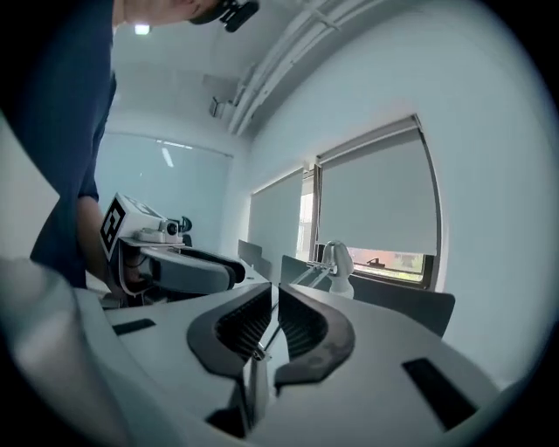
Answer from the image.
What depth would a depth sensor at the camera report for the spot at pixel 329,224? Use centimeters. Leave out the unit.

86

For this image, determine the depth of the spot at pixel 172,196. Use centimeters. Leave out the unit.

158

Estimate depth: the spot at pixel 276,106. Use centimeters. Leave out the unit.

158

Work out how far the spot at pixel 244,208 is from the camera's viewpoint. Use centimeters. Leave out the unit.

212

Identify the one closer to the camera: the spot at pixel 194,170 or the spot at pixel 249,164.

spot at pixel 194,170

Say the depth of the spot at pixel 227,106. Use centimeters. Leave out the unit.

166

